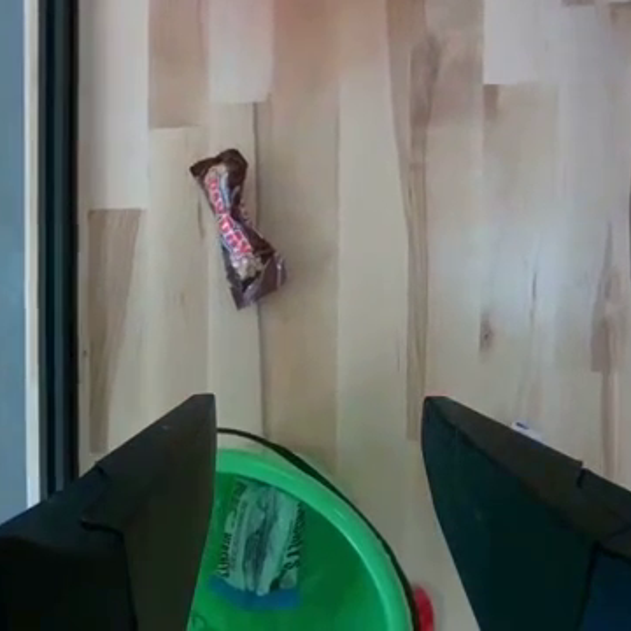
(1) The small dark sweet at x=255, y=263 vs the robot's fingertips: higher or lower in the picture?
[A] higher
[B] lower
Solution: A
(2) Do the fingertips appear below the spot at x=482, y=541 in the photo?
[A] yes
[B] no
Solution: B
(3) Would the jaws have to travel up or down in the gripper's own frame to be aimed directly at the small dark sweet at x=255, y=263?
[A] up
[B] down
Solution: B
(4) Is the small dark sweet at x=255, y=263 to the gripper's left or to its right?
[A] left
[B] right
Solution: A
